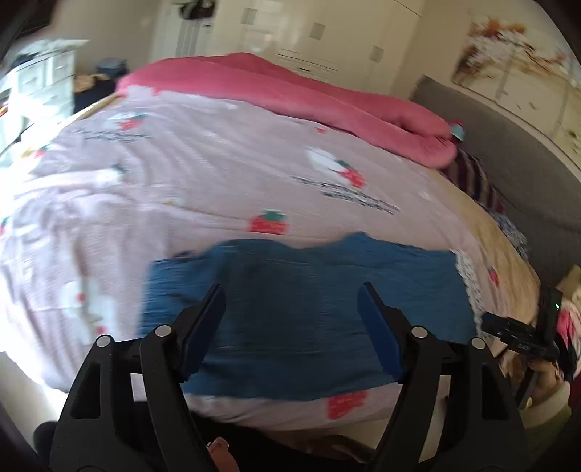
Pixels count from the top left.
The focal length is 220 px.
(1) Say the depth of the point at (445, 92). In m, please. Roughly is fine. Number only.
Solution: 1.33
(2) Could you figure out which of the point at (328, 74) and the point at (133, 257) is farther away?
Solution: point at (328, 74)
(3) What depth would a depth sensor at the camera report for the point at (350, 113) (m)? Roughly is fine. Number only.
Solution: 0.69
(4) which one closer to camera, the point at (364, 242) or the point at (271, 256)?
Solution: point at (271, 256)
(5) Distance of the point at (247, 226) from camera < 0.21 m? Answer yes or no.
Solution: no
